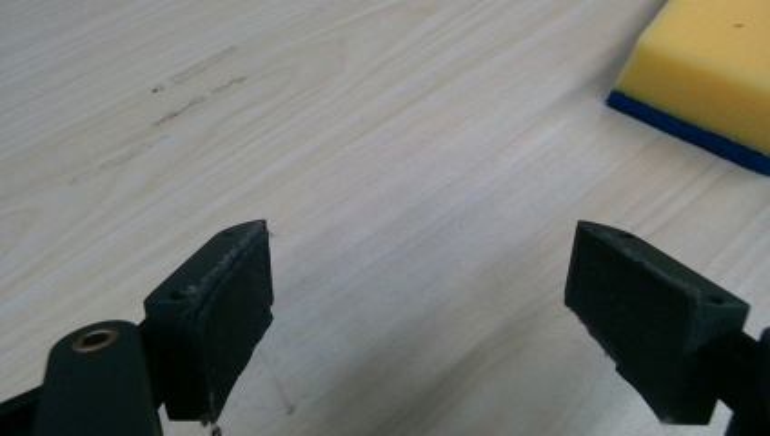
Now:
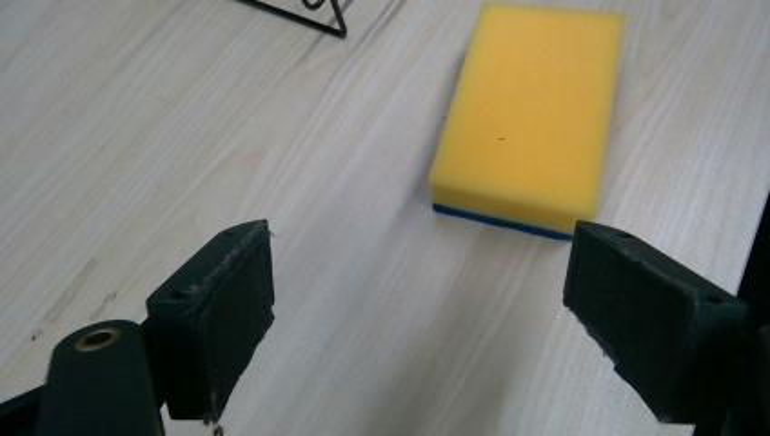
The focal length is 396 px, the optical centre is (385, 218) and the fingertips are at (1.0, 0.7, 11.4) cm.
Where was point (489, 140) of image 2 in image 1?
[722, 23]
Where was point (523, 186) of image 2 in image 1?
[757, 71]
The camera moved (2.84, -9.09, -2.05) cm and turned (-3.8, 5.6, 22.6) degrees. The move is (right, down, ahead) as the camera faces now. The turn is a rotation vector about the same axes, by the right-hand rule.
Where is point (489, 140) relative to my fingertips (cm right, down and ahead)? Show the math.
In image 1: (722, 23)
Lens distortion: small
Without the rotation = (722, 23) rotated by (3.8, -5.6, -22.6) degrees = (574, -103)
Disparity in y = -103 - 140 = -243 px
Pixels from centre = -103 - 218 = -321 px
Depth = (focal length · move down - pixels from centre · move ahead) / disparity = (396 · (-9.09) - (-321) · (-2.05)) / (-243) = (-3599.64 - 658.05) / (-243) = -4257.69 / (-243) = 17.5 cm
Right of the camera = (x - centre x) · depth / focal length = (489 - 385) · 17.5 / 396 = 4.6 cm
Down from the camera = (y - centre y) · depth / focal length = (140 - 218) · 17.5 / 396 = -3.4 cm
From the fingertips = (right, down, depth) - fingertips = (4.6, -3.4, 17.5) - (1.0, 0.7, 11.4) = (3.6, -4.1, 6.1) cm
Between the fingers? no
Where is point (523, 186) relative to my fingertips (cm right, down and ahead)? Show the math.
In image 1: (757, 71)
Lens distortion: small
Without the rotation = (757, 71) rotated by (3.8, -5.6, -22.6) degrees = (619, -68)
Disparity in y = -68 - 186 = -254 px
Pixels from centre = -68 - 218 = -286 px
Depth = (focal length · move down - pixels from centre · move ahead) / disparity = (396 · (-9.09) - (-286) · (-2.05)) / (-254) = (-3599.64 - 586.3) / (-254) = -4185.94 / (-254) = 16.5 cm
Right of the camera = (x - centre x) · depth / focal length = (523 - 385) · 16.5 / 396 = 5.8 cm
Down from the camera = (y - centre y) · depth / focal length = (186 - 218) · 16.5 / 396 = -1.3 cm
From the fingertips = (right, down, depth) - fingertips = (5.8, -1.3, 16.5) - (1.0, 0.7, 11.4) = (4.8, -2.0, 5.1) cm
Between the fingers? no
